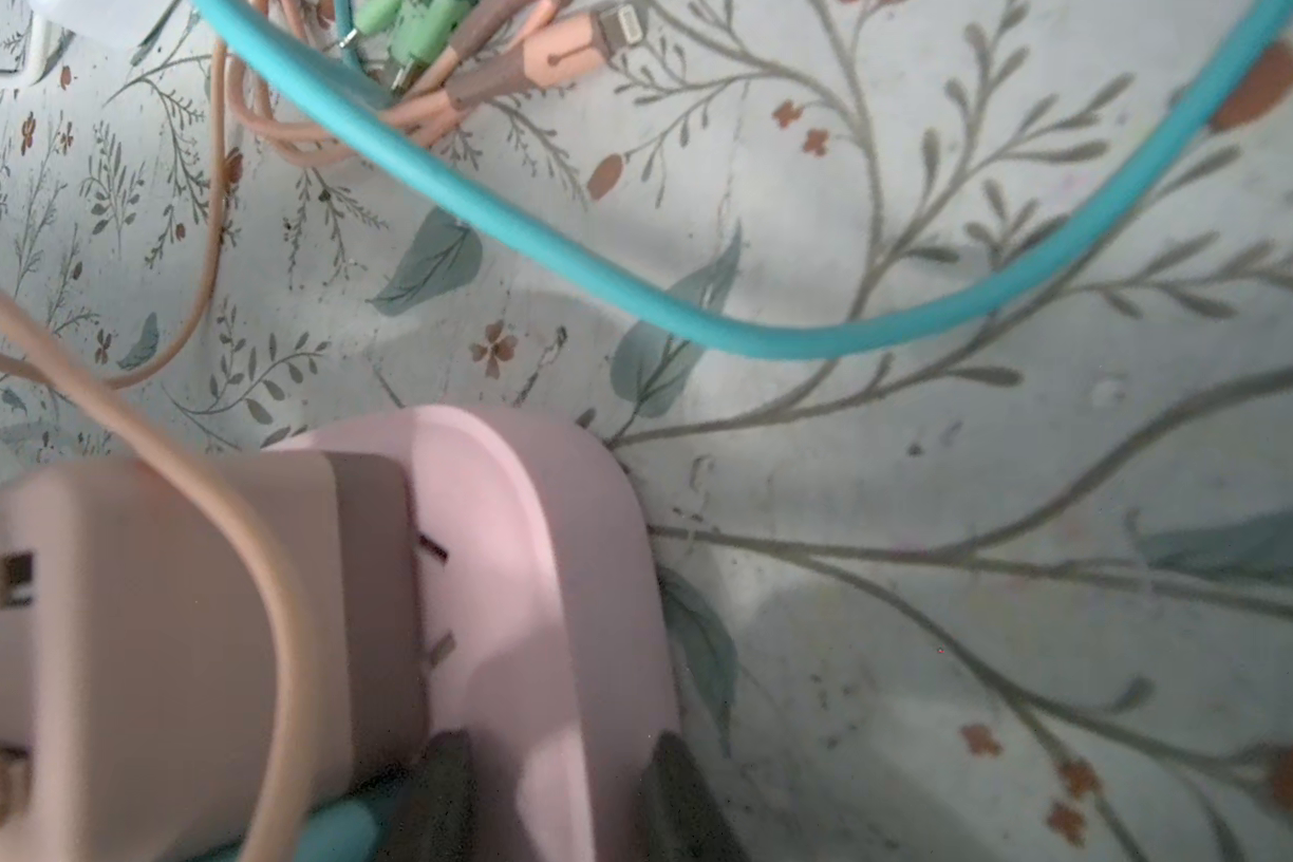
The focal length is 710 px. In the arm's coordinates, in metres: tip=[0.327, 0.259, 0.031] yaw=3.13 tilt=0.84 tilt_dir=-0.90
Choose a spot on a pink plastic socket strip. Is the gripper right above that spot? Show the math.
Pink plastic socket strip: pixel (538, 584)
Going straight down, the gripper lands at: (553, 771)
Offset right in the picture: about 0.001 m
Offset up in the picture: about 0.023 m
Picture right, in the arm's axes = (cos(yaw), sin(yaw)) = (cos(3.13), sin(3.13)) = (-1.000, 0.012)
Picture up, in the arm's axes = (-sin(yaw), cos(yaw)) = (-0.012, -1.000)
Move = offset right * picture right + offset up * picture up = 0.001 * (-1.000, 0.012) + 0.023 * (-0.012, -1.000) = (-0.001, -0.023) m
New position = tip + move = (0.327, 0.259) + (-0.001, -0.023) = (0.326, 0.236) m
Length of the move = sqrt((-0.001)^2 + (-0.023)^2) = 0.023 m
Lined up (within 0.02 m)? 0.023 >= 0.02, so no
